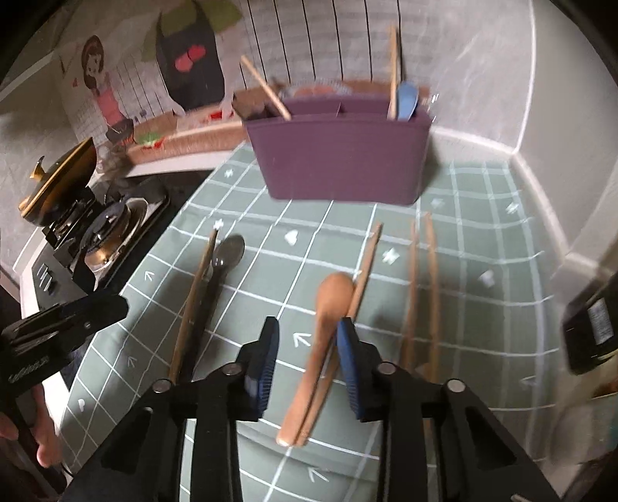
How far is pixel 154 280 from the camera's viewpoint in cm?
23.5

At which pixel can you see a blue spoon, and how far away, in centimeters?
(408, 100), 19.5 centimeters

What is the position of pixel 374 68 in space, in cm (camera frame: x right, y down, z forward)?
(8.7, -25.5, 22.7)

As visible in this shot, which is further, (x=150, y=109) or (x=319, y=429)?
(x=150, y=109)

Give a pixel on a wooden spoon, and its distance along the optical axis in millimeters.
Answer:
[328, 308], 185 millimeters

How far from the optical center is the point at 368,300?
0.617ft

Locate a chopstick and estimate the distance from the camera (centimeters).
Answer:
(367, 263), 20.9 centimeters

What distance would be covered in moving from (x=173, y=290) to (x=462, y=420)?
26.0 centimetres

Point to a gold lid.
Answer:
(55,172)

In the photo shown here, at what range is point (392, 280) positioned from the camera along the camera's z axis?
0.195m

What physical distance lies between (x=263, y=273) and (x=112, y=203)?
1.303 ft

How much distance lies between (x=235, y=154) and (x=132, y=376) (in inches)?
14.02

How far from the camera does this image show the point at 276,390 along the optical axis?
154 millimetres

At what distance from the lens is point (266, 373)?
8.3cm

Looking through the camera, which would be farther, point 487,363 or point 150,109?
point 150,109

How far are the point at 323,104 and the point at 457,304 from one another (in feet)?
0.838

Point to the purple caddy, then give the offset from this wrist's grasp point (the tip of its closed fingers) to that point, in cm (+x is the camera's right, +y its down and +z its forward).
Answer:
(340,154), offset (3.0, -14.2, 8.6)

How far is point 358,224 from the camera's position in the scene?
240mm

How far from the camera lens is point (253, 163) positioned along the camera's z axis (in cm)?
34.6

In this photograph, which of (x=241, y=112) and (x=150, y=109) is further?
(x=150, y=109)

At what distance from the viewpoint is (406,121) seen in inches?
6.66

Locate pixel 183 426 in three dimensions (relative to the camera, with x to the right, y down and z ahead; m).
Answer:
(-0.044, 0.057, 0.060)
